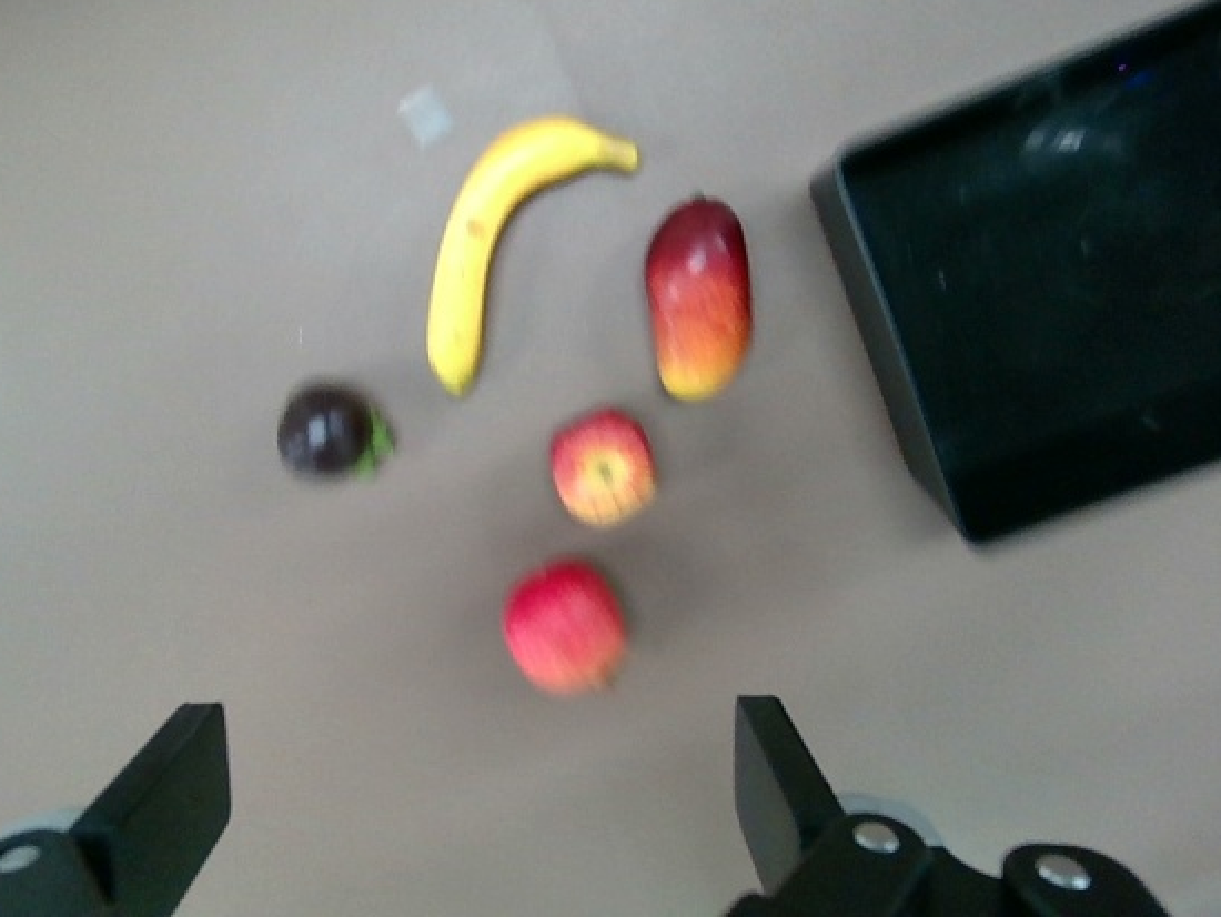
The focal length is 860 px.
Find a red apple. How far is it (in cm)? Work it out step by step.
Pixel: (567, 640)
Opposite edges: (564, 558), (564, 693)
Size in pixels = 693 - 558 = 135 px
Physical size: about 8.5 cm
Depth = focal length * physical size / size in pixels = 860 * 8.5 / 135 = 54.1 cm
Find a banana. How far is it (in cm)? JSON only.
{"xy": [538, 152], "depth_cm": 50.9}
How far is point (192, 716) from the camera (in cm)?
14.1
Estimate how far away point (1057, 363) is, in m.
0.559
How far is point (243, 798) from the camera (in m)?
0.627
